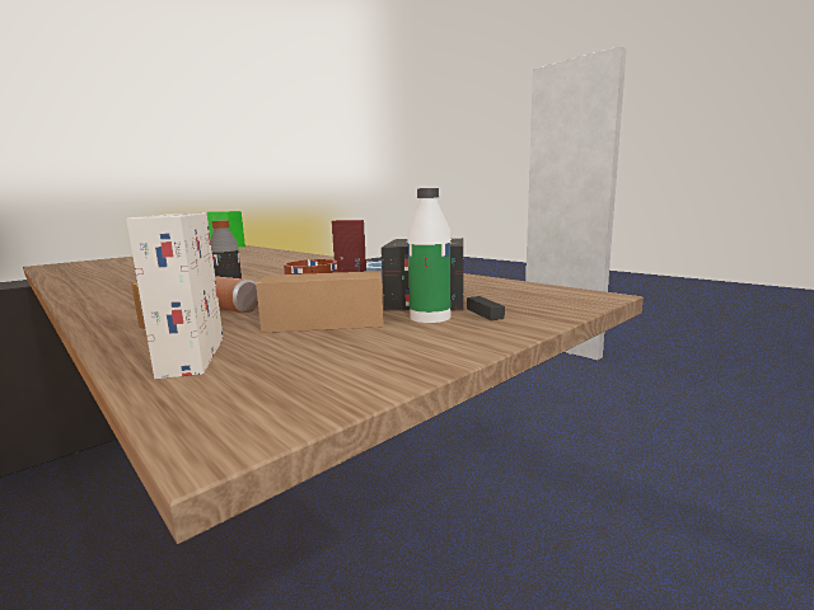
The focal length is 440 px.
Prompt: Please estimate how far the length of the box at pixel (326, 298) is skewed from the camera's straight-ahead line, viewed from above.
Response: 86°.

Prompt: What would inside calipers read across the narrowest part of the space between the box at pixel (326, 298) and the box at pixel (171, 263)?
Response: 0.05 metres.

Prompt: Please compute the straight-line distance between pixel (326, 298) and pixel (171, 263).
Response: 0.20 metres.

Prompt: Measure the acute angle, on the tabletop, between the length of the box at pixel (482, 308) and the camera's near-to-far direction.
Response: 18°.

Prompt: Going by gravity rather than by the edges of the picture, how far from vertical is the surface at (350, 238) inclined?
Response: 0°.

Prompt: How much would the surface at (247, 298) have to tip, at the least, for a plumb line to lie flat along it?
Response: 0°.

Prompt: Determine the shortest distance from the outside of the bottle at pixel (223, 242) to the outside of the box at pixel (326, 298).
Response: 0.25 metres.

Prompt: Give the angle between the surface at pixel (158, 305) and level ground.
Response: 90°.

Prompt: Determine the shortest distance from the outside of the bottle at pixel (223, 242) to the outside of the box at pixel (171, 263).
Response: 0.30 metres.

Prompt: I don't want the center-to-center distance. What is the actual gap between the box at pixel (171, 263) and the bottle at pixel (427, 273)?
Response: 0.25 metres.

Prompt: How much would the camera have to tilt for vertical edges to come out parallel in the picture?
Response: 14°.

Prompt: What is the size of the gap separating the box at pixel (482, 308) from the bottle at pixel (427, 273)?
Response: 0.04 metres.

